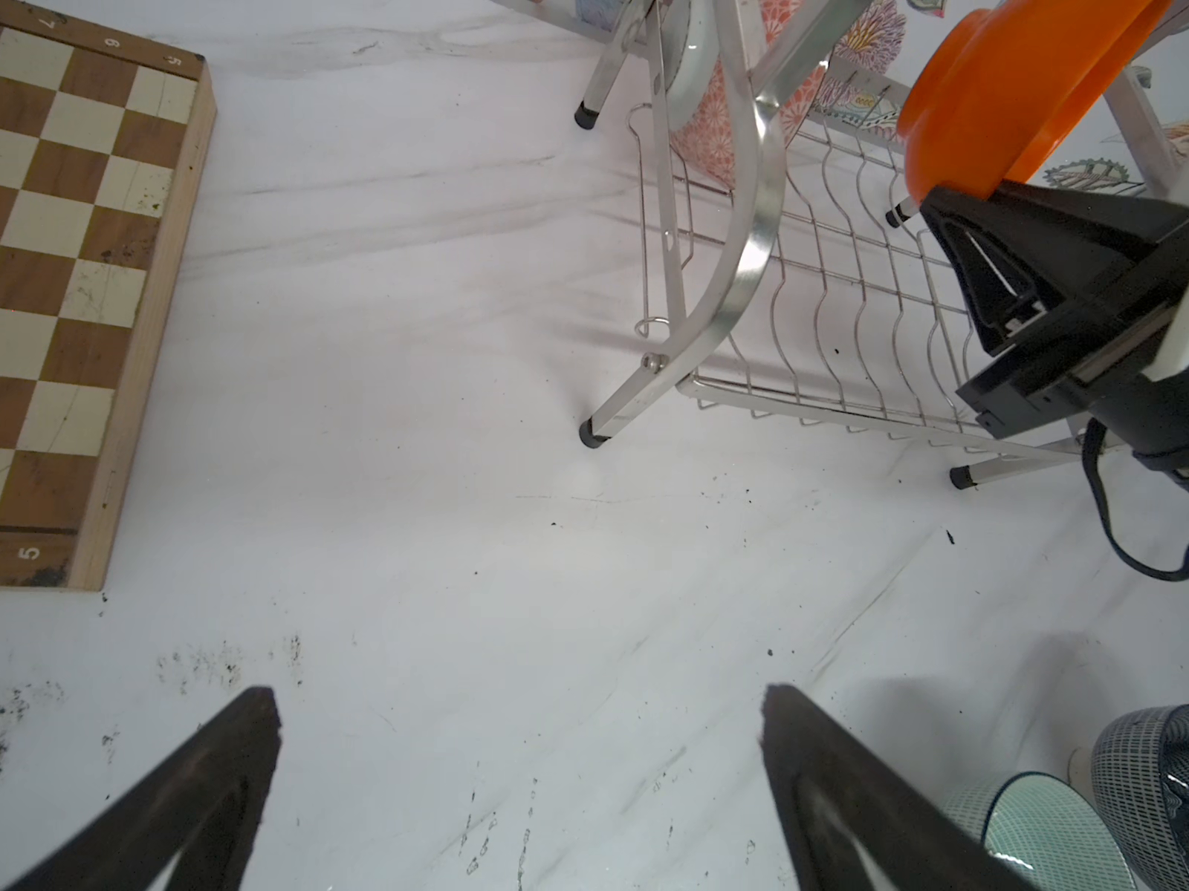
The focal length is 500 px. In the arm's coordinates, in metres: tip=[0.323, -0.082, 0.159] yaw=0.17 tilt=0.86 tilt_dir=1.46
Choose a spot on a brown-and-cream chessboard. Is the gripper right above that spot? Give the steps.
Brown-and-cream chessboard: at (16, 128)
Spot straight below the gripper: (421, 666)
Gap right in the picture ≈ -0.187 m
Gap up in the picture ≈ 0.203 m
Picture right, in the arm's axes = (cos(yaw), sin(yaw)) = (cos(0.17), sin(0.17)) = (0.986, 0.169)
Picture up, in the arm's axes = (-sin(yaw), cos(yaw)) = (-0.169, 0.986)
Move = gap right * picture right + gap up * picture up = -0.187 * (0.986, 0.169) + 0.203 * (-0.169, 0.986) = (-0.219, 0.169) m
Target = tip + move = (0.323, -0.082) + (-0.219, 0.169) = (0.104, 0.087) m
Distance to move = sqrt((-0.219)^2 + 0.169^2) = 0.277 m
Lined up (within 0.02 m)? 0.277 >= 0.02, so no
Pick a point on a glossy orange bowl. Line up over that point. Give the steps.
Glossy orange bowl: at (1027, 63)
Spot straight below the gripper: (421, 666)
Gap right in the picture ≈ 0.198 m
Gap up in the picture ≈ 0.207 m
Picture right, in the arm's axes = (cos(yaw), sin(yaw)) = (cos(0.17), sin(0.17)) = (0.986, 0.169)
Picture up, in the arm's axes = (-sin(yaw), cos(yaw)) = (-0.169, 0.986)
Move = gap right * picture right + gap up * picture up = 0.198 * (0.986, 0.169) + 0.207 * (-0.169, 0.986) = (0.160, 0.238) m
Target = tip + move = (0.323, -0.082) + (0.160, 0.238) = (0.483, 0.156) m
Distance to move = sqrt(0.160^2 + 0.238^2) = 0.287 m
Already lined up (within 0.02 m)? 0.287 >= 0.02, so no
